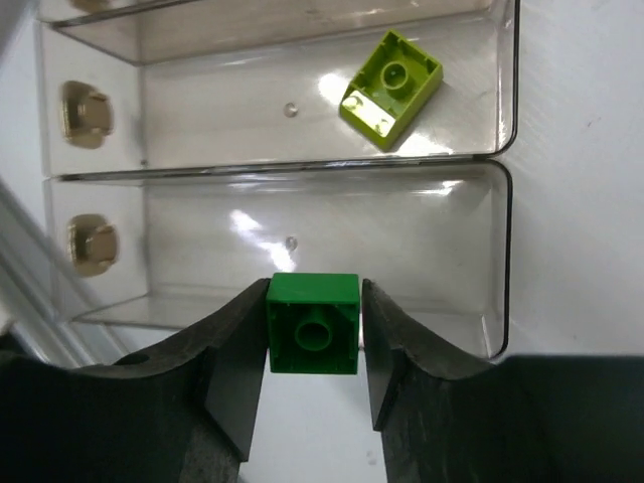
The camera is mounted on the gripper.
Query: Find the real distance, not the image one, between point (416, 132) and the yellow-green lego at (392, 86). In centimetres, please.
Result: Roughly 2.9 centimetres
Query: Is it the case that the bright green lego at (313, 324) lies farther from the camera than point (65, 232)?
Result: No
Query: how far between point (85, 117) and the bright green lego at (313, 324)
In centimetres, please.
Result: Roughly 19.2 centimetres
Query: Does the yellow-green lego at (392, 86) appear deeper in the image than point (302, 198)?
Result: No
Query: how far away is point (85, 117) from the camera in this shot
In centimetres, please.
Result: Roughly 22.7 centimetres
Query: In this picture, how far from the camera is point (416, 132) in centimetres?
Result: Roughly 21.3 centimetres
Query: How far into the scene is point (201, 112), counting from the camera in centimetres?
Result: Roughly 25.6 centimetres
Query: Depth reading at point (380, 302) in centimetres?
Result: Roughly 11.6 centimetres
